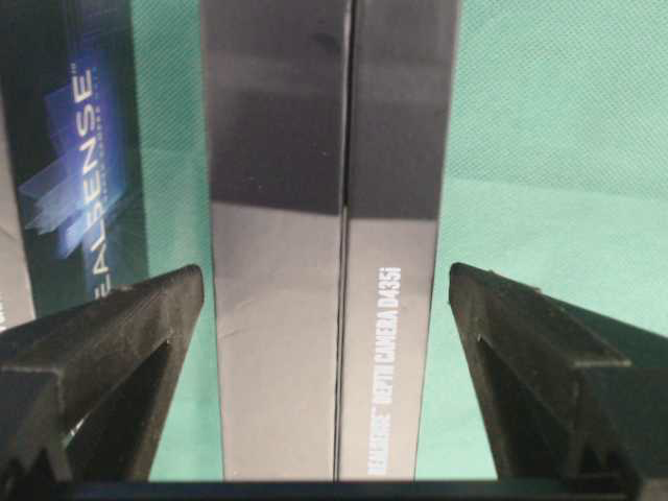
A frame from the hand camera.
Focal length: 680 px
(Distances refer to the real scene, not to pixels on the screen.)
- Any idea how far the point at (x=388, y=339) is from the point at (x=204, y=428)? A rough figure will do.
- 0.16 m
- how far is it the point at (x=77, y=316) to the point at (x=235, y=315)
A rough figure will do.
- 0.05 m
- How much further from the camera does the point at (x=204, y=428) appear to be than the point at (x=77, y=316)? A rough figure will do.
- 0.18 m
